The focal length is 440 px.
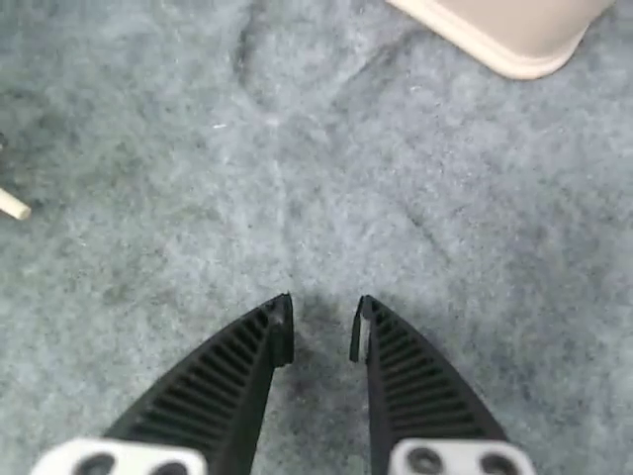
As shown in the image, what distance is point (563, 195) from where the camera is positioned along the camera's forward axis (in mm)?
140

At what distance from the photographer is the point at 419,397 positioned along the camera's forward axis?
9.0 cm

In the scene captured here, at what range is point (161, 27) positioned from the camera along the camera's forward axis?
0.441 feet

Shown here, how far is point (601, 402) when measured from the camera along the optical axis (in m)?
0.13

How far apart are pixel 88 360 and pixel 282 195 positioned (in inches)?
2.77

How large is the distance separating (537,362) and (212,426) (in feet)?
0.32

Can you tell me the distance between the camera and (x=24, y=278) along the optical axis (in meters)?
0.12

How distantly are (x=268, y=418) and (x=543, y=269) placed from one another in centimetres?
9.3

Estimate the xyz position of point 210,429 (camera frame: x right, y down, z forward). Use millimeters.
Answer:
(-21, 35, 82)

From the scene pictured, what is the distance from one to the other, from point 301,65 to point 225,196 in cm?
4.6

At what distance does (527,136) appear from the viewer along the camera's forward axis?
0.14m

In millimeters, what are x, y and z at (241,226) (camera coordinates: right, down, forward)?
(-25, -3, 130)

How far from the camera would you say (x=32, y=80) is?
0.13 metres

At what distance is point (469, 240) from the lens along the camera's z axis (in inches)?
5.37

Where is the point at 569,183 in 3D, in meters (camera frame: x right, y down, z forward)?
(0.076, -0.017, 0.141)

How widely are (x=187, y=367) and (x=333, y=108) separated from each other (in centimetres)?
8.5

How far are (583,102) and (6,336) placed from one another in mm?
186

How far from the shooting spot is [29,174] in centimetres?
12.8
